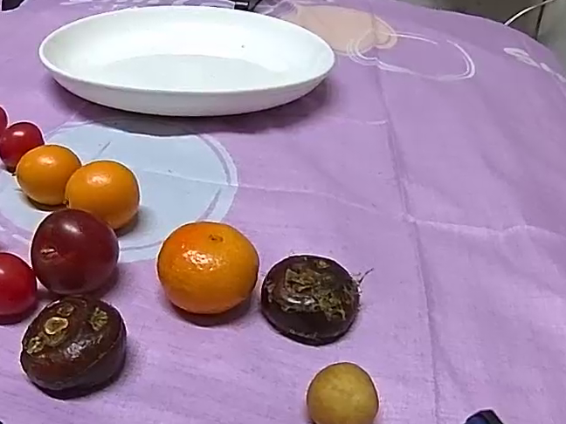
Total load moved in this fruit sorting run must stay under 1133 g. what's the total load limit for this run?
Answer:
The total load must stay under 1133 g.
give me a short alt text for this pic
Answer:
Assorted small fruits and an empty dish on a patterned tablecloth.
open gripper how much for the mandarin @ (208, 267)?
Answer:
About 0.044 metres
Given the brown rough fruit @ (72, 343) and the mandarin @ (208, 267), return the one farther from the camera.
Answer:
The mandarin
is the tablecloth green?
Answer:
No, it's purple.
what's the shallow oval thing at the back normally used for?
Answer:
Serving or holding food.
